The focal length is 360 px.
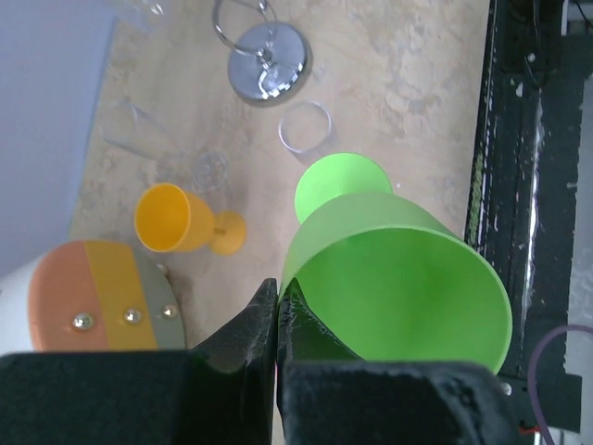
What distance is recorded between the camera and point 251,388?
6.5 cm

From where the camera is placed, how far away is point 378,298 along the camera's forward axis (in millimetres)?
185

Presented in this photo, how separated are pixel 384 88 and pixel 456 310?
48.3 cm

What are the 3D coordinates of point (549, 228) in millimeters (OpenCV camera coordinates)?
(321, 4, 461)

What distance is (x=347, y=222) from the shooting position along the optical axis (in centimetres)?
13.3

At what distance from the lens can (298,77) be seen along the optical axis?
58.7cm

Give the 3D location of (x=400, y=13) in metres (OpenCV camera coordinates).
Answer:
(0.158, -0.337, 0.567)

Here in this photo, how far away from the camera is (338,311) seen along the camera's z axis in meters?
0.185

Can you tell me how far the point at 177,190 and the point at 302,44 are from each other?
1.078ft

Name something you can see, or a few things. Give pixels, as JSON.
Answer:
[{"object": "green plastic wine glass", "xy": [398, 278]}]

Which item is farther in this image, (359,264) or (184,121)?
(184,121)

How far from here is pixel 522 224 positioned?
0.473 m

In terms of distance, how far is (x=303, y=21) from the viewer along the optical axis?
0.615m

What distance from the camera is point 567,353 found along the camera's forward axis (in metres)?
0.436

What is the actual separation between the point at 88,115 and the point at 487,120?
73.8 centimetres

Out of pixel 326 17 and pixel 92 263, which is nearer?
pixel 92 263

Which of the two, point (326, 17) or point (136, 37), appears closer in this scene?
point (326, 17)

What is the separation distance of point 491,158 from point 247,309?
0.494 metres
